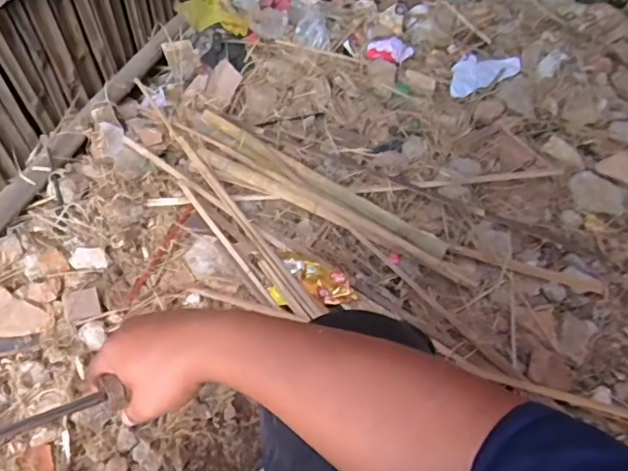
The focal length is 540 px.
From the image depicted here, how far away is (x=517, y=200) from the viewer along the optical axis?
41.81 inches

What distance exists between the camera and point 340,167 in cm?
106.4

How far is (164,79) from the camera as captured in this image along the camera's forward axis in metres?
1.214

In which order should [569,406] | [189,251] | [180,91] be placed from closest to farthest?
[569,406] < [189,251] < [180,91]

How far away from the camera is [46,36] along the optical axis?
937 mm

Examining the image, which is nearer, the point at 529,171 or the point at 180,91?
the point at 529,171

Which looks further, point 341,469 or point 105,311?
point 105,311

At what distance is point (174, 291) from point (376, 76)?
675mm

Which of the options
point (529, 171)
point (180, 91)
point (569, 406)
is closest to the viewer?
point (569, 406)

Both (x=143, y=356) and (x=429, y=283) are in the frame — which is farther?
(x=429, y=283)

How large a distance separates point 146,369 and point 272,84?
913mm

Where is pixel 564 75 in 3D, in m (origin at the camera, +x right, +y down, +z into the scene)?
(0.569, -0.366, 1.269)

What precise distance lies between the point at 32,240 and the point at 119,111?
35.5 cm

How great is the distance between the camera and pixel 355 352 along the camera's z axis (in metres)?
0.386

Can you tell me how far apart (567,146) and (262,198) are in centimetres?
63.6

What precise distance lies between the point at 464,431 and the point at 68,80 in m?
0.979

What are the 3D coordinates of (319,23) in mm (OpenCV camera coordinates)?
(10, -498, 1265)

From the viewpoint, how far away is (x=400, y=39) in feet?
4.220

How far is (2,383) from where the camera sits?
77.7 centimetres

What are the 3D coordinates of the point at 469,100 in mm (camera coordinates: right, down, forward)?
(341, -300, 1217)

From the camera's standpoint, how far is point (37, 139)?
3.212 ft

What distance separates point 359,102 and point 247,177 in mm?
336

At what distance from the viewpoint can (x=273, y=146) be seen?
1084 millimetres
